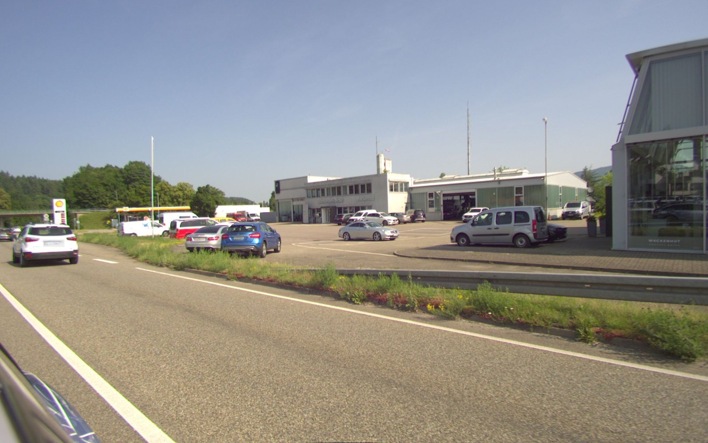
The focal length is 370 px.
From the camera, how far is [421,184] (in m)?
61.7

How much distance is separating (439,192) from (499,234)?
34.0 metres

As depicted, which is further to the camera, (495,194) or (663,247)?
(495,194)

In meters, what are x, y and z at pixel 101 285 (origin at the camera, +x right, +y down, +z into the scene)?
(-6.52, 1.67, 9.70)

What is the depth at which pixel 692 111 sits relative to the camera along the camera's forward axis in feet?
38.0

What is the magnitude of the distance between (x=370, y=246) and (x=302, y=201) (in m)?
49.5

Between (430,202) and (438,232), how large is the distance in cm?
1811

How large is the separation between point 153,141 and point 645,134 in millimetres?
29911

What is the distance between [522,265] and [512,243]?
4.66 meters

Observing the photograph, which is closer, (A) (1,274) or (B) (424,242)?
(A) (1,274)

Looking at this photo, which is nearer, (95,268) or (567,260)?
(567,260)

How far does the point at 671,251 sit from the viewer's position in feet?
39.2

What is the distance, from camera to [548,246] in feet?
55.4

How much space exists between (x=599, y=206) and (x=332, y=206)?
53.0 meters

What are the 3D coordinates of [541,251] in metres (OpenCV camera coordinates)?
(7.61, 1.19, 14.48)

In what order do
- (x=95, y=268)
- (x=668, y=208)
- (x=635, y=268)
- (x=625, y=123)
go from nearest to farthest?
(x=635, y=268) < (x=625, y=123) < (x=95, y=268) < (x=668, y=208)

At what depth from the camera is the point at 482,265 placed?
12.1m

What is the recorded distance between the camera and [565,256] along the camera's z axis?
1269 cm

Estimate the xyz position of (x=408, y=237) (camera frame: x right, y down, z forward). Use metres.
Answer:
(4.79, 1.37, 29.61)

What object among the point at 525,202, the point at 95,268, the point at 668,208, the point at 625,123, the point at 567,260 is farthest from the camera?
the point at 525,202

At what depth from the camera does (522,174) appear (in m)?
50.6

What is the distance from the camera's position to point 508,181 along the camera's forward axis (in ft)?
141

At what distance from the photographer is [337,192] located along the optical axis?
59.2 metres
